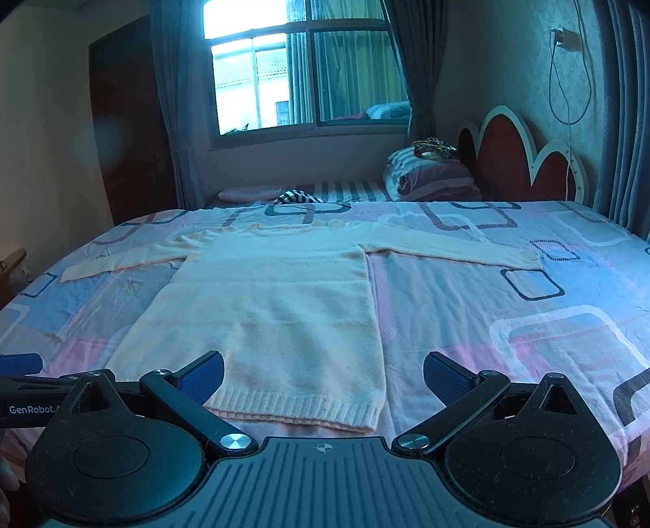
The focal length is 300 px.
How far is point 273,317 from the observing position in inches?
16.72

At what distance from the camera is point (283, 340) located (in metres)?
0.381

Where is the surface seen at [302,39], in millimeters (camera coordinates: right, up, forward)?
(-186, 1946, 1863)

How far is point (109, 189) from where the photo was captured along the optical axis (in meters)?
2.320

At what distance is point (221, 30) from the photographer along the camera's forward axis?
5.803 ft

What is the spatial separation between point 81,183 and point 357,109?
8.510ft

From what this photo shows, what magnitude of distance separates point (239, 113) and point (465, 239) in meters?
2.369

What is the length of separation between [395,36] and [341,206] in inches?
72.93

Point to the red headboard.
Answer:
(524, 162)

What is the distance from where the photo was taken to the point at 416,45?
1.694 m

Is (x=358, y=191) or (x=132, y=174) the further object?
(x=132, y=174)

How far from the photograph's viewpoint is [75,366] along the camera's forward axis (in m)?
0.328

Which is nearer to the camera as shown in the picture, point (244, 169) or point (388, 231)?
point (388, 231)

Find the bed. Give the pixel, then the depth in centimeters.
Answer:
(528,325), 37.0 centimeters

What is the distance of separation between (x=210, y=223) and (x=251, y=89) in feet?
6.491

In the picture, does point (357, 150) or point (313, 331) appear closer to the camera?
point (313, 331)

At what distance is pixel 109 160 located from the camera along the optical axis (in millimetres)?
2170

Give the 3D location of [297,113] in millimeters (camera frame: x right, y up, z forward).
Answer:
(-224, 1386, 2231)

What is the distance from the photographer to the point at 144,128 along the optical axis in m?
2.037
